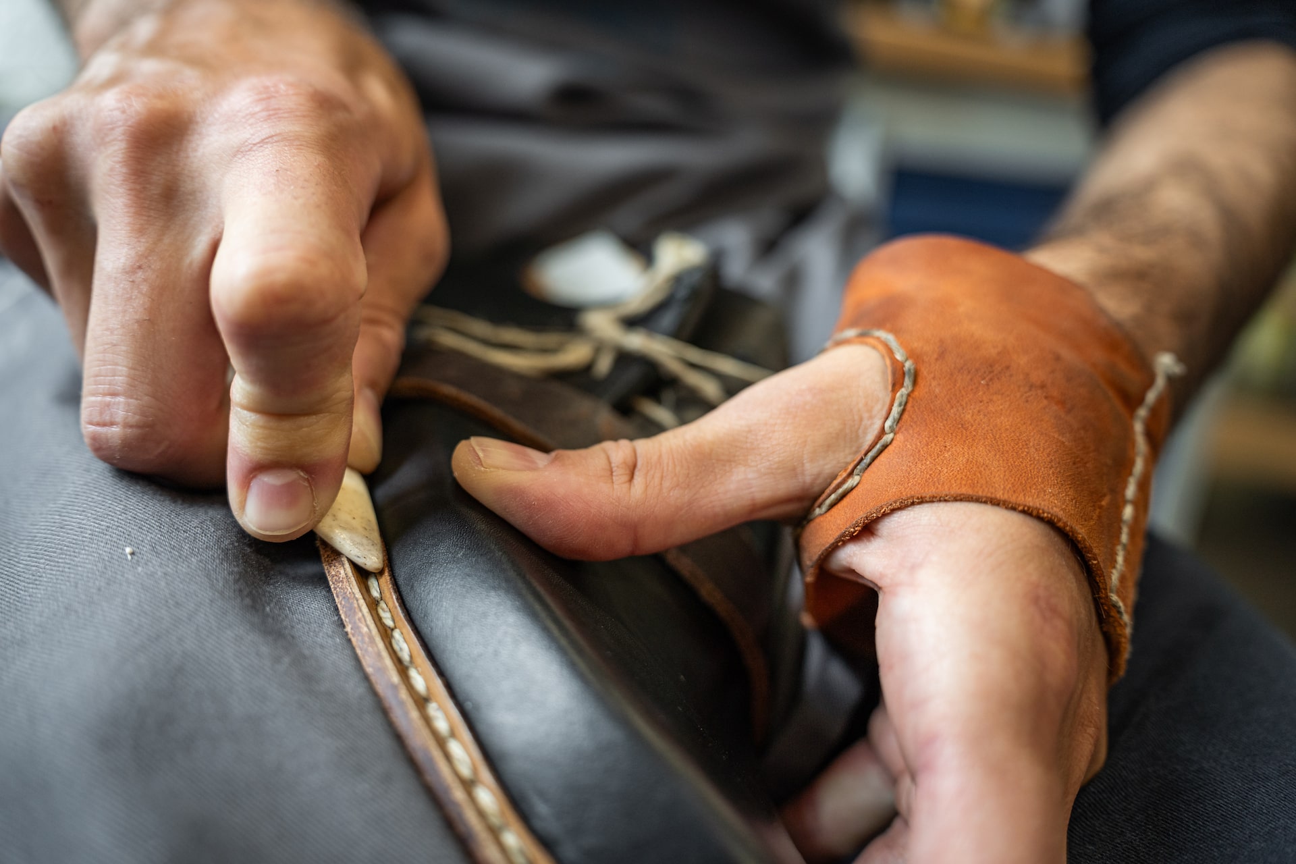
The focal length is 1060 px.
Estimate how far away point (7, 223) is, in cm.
29.1
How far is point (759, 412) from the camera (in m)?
0.260
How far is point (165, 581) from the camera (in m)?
0.225
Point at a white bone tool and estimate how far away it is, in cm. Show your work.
Location: (354, 524)
Endpoints: (346, 469), (370, 572)
Size in pixels = sqrt((370 - 346)**2 + (572 - 469)**2) = 106 px
True size ~ 2.4 cm
Distance from the camera = focal length * true size / size in pixels = 1060 * 2.4 / 106 = 24.0 cm
